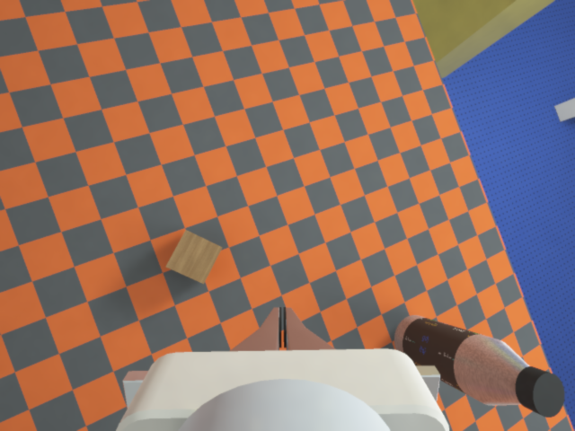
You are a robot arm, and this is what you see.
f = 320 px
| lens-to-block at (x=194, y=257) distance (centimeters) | 27.4 |
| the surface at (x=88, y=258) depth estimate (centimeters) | 28.3 |
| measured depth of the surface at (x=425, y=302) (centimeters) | 37.2 |
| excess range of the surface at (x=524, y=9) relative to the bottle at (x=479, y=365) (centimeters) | 82.4 |
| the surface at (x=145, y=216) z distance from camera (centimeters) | 29.9 |
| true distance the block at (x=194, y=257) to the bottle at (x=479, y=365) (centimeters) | 25.1 |
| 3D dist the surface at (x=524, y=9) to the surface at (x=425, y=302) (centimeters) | 125.1 |
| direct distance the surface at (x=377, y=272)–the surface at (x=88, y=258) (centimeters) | 29.2 |
